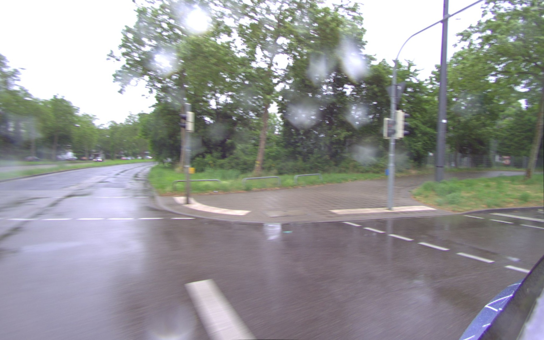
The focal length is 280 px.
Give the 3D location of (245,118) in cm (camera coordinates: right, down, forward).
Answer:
(-232, -484, 2897)

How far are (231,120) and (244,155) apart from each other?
7322mm

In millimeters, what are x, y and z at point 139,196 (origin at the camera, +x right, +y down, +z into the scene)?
(-4924, 1107, 10764)

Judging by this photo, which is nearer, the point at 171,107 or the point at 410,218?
the point at 410,218

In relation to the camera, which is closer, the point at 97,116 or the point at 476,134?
the point at 476,134

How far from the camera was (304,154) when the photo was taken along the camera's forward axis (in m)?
24.7

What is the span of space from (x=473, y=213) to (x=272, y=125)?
212ft

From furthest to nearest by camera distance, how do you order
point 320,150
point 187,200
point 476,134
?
1. point 476,134
2. point 320,150
3. point 187,200

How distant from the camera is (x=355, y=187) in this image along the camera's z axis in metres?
13.5

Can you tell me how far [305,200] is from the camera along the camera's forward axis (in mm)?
10111

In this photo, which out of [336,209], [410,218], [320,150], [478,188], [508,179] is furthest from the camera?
[320,150]

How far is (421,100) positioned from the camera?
23689 mm

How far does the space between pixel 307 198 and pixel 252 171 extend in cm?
811

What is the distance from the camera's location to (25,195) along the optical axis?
10.1 meters

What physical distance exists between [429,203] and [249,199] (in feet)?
22.1

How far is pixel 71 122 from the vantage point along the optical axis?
6210cm

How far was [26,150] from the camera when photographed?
7081 cm

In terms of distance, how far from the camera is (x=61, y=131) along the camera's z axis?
6134 centimetres

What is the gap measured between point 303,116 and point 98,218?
1734cm

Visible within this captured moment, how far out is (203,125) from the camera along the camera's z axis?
2833 centimetres

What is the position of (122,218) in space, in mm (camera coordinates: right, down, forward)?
(-3568, 1215, 6862)

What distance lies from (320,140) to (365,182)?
26.5 feet

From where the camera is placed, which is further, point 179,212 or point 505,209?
point 505,209
